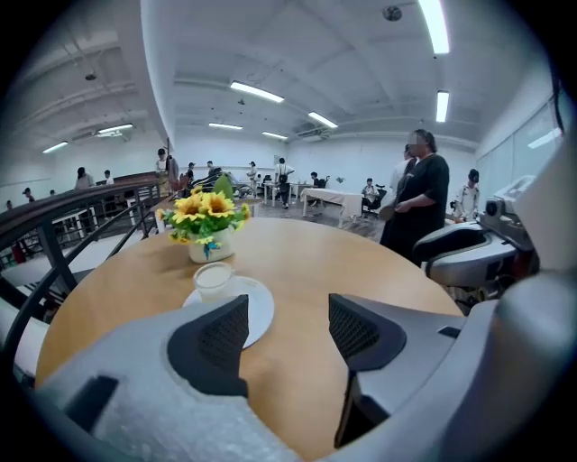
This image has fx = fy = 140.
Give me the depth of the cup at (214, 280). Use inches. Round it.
6 inches, roughly.
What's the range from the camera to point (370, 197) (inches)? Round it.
Depth: 147 inches.
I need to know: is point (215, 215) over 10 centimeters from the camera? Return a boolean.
true
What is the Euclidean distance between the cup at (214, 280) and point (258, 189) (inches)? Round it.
Close to 247 inches.
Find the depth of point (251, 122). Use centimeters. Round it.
I'd estimate 459 centimeters.
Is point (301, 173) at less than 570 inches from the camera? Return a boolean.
true
